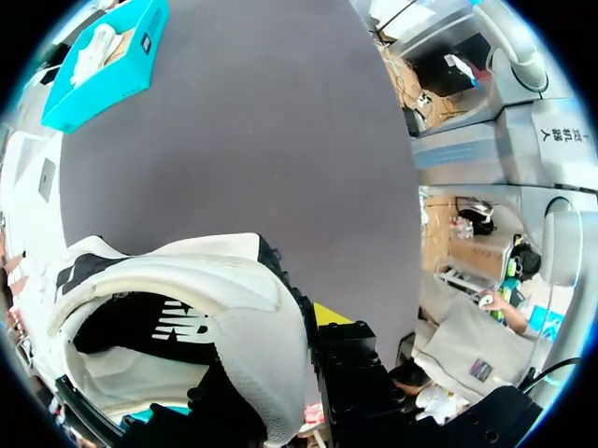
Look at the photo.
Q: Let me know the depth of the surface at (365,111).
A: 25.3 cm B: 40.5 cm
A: B
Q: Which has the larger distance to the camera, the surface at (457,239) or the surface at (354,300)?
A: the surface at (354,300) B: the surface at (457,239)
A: B
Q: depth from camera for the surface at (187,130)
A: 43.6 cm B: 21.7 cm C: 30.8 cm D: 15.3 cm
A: C
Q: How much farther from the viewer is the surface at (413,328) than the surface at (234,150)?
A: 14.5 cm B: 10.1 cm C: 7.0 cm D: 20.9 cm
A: D
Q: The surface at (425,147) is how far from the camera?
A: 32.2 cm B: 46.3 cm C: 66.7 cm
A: C
